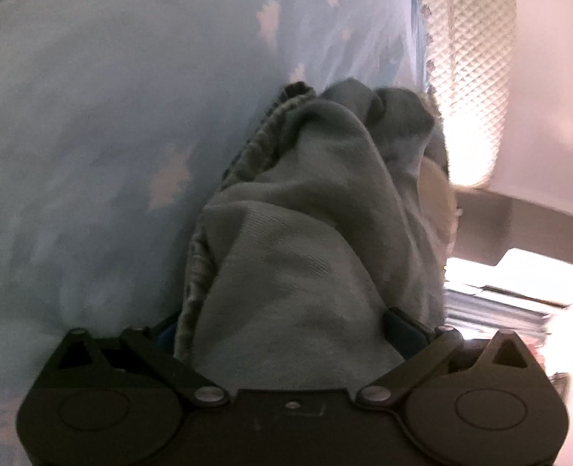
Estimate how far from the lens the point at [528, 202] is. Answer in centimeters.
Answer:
146.3 cm
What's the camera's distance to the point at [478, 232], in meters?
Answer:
1.774 m
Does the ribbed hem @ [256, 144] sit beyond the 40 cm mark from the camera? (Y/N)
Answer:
N
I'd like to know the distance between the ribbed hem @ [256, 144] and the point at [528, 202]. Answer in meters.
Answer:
2.208 m
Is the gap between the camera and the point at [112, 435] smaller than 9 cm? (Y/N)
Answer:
Y
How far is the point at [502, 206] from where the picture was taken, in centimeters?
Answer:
162.9 cm
